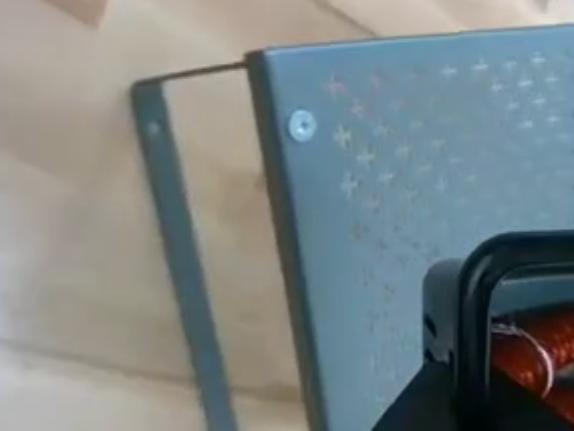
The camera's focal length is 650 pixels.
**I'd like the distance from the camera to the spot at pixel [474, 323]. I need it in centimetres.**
It's roughly 8.7 centimetres from the lens.

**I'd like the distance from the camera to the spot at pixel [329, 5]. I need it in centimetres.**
It's roughly 35.6 centimetres from the lens.

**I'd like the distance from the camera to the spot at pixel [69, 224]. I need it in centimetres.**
It's roughly 30.5 centimetres from the lens.

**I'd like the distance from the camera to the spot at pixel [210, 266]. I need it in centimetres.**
It's roughly 33.6 centimetres from the lens.

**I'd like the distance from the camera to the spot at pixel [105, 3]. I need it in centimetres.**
It's roughly 30.6 centimetres from the lens.

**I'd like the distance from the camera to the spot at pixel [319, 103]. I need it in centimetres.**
It's roughly 20.4 centimetres from the lens.

